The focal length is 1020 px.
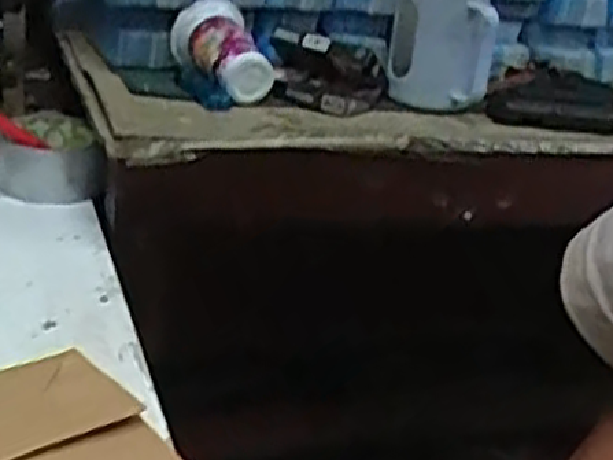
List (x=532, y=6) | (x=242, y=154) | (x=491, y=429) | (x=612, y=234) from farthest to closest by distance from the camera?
(x=491, y=429) > (x=532, y=6) > (x=242, y=154) > (x=612, y=234)

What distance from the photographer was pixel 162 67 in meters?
0.88

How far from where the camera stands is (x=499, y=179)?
2.738ft

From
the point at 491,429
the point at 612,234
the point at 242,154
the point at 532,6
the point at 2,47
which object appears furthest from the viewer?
the point at 491,429

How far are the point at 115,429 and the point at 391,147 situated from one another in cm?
36.9

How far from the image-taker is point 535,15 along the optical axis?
102.6cm

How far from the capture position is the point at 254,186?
77.7 centimetres

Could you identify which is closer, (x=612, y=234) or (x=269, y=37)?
(x=612, y=234)

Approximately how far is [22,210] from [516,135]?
1.324ft

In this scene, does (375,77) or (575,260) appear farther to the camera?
(375,77)

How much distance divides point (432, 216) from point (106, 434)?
429 millimetres

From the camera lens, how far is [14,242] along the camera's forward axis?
0.73m

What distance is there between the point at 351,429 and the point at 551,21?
2.234 ft

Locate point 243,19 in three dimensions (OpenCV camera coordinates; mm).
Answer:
(-56, -186, 896)

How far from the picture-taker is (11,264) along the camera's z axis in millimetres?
693

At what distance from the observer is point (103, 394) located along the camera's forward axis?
1.675 feet

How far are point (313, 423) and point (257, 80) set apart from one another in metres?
0.69

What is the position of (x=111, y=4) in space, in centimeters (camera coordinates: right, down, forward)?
(-17.5, -20.2, 90.2)

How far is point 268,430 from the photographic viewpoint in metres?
1.33

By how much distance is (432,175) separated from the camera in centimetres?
79.8

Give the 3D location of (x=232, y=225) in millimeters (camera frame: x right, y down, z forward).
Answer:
(-58, -3, 797)

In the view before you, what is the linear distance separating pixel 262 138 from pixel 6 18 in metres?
0.28

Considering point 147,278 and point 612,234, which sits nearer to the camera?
point 612,234
